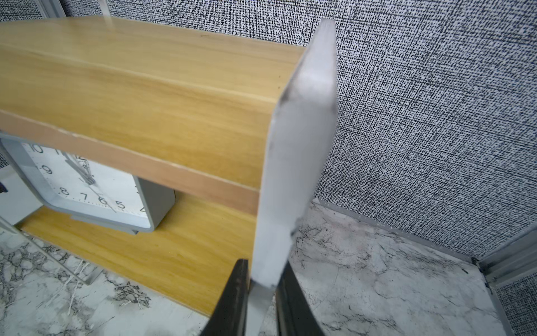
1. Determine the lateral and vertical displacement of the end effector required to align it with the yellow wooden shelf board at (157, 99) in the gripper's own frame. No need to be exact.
6cm to the left; 7cm up.
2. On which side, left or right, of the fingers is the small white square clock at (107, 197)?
Left.
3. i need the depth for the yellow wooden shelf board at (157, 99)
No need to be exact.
About 10cm.
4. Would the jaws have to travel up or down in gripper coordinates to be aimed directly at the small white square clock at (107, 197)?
Down.
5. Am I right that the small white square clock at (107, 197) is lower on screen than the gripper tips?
No.
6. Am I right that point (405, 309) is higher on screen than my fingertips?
No.
